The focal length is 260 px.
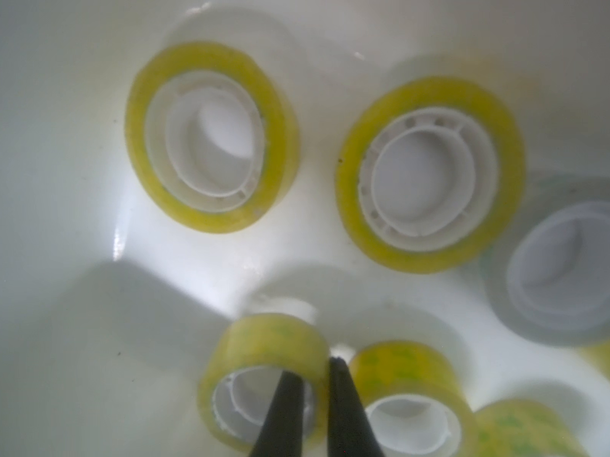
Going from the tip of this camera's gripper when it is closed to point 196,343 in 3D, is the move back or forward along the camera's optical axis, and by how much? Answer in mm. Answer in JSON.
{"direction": "forward", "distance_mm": 21}

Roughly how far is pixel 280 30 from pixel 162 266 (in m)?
0.09

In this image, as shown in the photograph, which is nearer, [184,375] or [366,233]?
[366,233]

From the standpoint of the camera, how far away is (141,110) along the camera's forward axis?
0.07 meters

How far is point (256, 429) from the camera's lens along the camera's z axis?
92 millimetres

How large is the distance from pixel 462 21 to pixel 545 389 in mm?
127

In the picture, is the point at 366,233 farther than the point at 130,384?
No

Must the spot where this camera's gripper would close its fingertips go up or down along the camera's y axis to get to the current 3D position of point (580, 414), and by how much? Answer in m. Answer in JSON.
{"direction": "down", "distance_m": 0.020}

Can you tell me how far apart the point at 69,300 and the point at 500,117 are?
150 mm

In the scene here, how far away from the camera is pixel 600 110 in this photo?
72 mm

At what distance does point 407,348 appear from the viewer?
0.324 ft

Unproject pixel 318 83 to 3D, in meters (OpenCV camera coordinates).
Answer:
(0.004, -0.042, 0.079)

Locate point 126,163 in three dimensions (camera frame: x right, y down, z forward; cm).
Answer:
(-6.4, -2.2, 9.5)

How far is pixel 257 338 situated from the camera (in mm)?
84

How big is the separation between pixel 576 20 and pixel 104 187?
15.5cm

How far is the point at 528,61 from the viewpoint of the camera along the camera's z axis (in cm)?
7.1

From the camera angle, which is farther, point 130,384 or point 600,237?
point 130,384

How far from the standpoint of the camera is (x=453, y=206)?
73mm

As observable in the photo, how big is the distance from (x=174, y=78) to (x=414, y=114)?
0.06 meters

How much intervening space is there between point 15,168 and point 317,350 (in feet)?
0.32

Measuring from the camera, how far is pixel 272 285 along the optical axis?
0.10 metres

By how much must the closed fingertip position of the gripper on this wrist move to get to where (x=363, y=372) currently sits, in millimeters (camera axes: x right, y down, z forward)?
(18, 2, 3)

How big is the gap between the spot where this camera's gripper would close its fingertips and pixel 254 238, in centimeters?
5.1

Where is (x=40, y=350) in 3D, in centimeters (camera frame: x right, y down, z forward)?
(-9.1, 3.9, 9.2)

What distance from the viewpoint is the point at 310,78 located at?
0.08 meters
